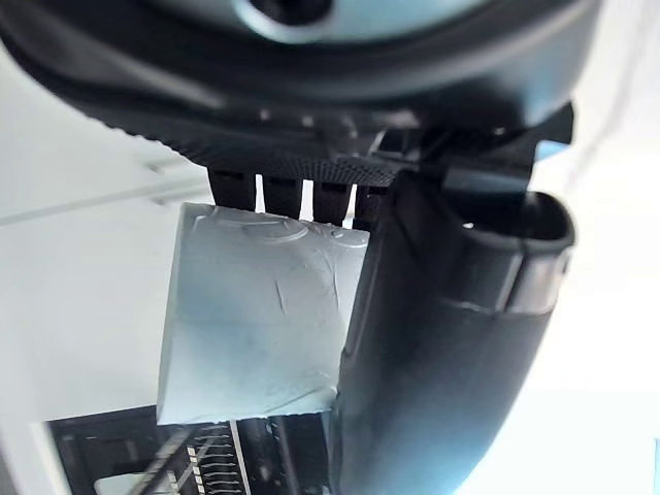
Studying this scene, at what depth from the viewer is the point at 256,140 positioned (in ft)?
0.201

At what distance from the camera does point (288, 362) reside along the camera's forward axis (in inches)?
3.97

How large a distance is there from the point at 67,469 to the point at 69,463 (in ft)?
0.061

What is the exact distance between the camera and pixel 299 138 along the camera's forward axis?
58 millimetres

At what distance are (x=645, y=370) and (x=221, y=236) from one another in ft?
3.018

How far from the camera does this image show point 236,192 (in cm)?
12.4

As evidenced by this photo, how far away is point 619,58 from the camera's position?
540 mm

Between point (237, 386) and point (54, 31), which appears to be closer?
point (54, 31)

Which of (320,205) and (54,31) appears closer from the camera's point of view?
(54,31)

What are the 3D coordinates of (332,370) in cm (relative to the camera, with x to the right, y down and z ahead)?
(-0.4, 3.7, 10.4)

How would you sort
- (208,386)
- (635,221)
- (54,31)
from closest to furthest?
(54,31)
(208,386)
(635,221)

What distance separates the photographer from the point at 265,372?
0.099 metres

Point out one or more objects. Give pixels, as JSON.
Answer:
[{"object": "cup", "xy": [253, 315]}]

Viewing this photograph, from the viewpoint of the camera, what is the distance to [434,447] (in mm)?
67

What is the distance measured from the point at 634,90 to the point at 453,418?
30.21 inches

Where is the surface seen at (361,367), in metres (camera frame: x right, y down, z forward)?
(0.004, 0.025, 0.072)

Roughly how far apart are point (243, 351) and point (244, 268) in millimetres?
26

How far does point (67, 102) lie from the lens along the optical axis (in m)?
0.055
